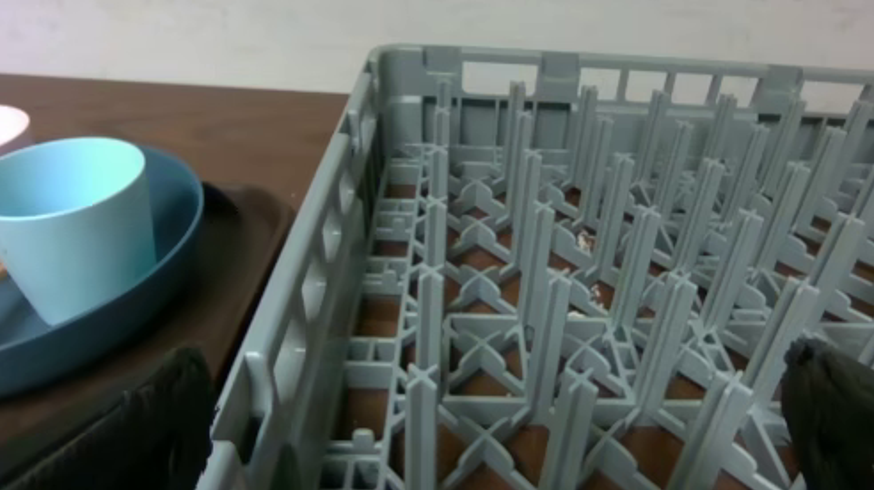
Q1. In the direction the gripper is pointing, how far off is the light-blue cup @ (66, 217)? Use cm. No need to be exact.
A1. Approx. 16 cm.

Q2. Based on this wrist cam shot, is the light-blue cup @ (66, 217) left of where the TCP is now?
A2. Yes.

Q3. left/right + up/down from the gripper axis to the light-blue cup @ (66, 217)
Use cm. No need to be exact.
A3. Left: 19 cm and down: 5 cm.

